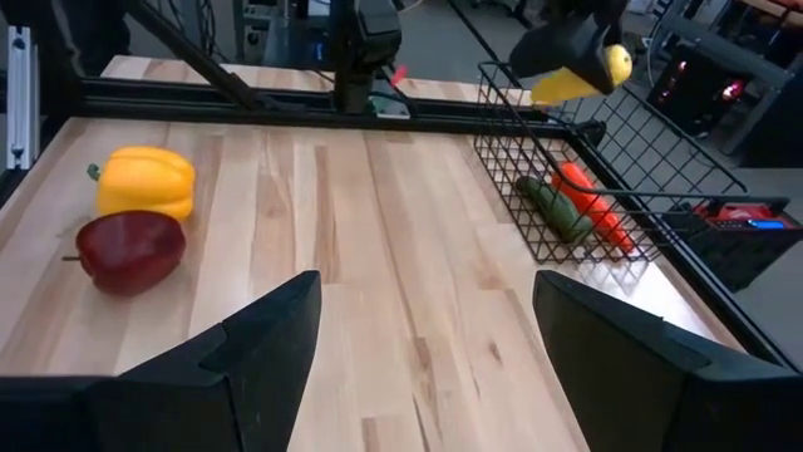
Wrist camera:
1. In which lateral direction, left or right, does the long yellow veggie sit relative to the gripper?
right
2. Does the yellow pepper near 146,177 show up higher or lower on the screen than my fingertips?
higher
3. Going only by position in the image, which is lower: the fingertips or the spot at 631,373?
the spot at 631,373
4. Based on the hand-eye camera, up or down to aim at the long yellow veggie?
up
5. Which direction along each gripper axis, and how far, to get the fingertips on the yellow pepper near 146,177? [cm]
24cm to the left, 3cm down, 26cm forward
